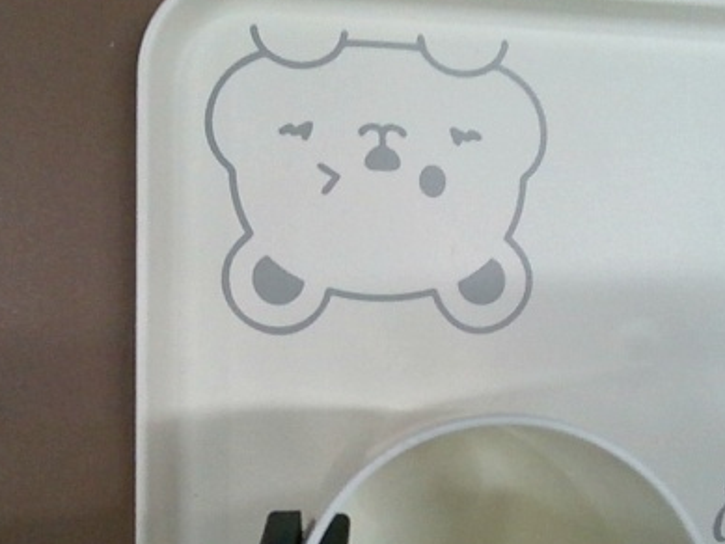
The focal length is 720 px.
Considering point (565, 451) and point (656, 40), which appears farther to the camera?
point (656, 40)

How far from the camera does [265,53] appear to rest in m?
0.21

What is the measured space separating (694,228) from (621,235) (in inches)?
1.01

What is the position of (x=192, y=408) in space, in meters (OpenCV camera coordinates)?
(-0.049, 0.040, 0.206)

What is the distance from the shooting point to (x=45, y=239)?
205 millimetres

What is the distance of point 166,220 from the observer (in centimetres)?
20.7

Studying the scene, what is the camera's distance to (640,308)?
0.23 m

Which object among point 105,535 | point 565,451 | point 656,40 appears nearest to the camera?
point 565,451

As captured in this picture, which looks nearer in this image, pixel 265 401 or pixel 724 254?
pixel 265 401

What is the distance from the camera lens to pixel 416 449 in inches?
7.90

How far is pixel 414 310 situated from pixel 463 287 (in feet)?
0.06

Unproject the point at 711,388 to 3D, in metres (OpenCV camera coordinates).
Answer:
(0.113, 0.038, 0.234)

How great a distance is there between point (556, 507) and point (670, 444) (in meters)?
0.06

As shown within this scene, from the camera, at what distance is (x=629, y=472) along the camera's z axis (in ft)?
0.51

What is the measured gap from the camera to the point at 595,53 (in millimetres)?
232

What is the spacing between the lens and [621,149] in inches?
9.14

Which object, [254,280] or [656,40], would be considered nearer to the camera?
[254,280]

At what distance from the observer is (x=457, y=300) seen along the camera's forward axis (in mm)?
221

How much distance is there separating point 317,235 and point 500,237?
2.23 inches

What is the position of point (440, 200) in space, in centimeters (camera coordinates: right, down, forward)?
(2.4, -2.2, 22.2)

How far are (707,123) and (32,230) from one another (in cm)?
21.2

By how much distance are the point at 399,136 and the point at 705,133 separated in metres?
0.10

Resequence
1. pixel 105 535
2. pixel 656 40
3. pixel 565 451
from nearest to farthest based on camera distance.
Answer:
pixel 565 451 → pixel 105 535 → pixel 656 40
